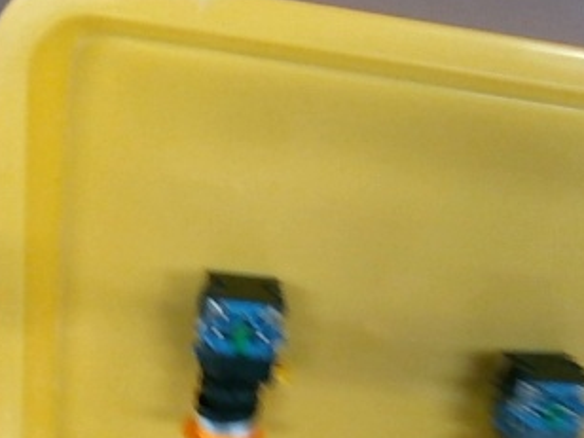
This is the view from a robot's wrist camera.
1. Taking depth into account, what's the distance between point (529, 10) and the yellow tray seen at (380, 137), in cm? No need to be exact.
7 cm
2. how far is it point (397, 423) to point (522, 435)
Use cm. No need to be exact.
6 cm
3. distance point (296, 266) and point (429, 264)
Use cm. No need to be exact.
6 cm
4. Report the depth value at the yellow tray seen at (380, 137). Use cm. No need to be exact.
31 cm
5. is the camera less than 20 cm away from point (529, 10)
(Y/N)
N
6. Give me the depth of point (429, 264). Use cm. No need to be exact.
33 cm
